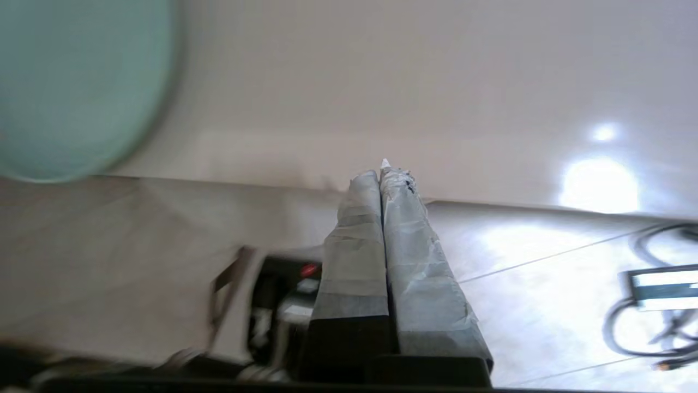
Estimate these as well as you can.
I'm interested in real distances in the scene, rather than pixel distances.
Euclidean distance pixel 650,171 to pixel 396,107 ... 13.6 cm.
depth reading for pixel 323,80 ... 21.7 cm.
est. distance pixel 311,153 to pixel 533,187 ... 13.0 cm.
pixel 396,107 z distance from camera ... 20.7 cm.
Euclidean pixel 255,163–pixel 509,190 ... 15.5 cm.
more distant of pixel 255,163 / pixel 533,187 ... Pixel 255,163.
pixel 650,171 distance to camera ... 17.8 cm.
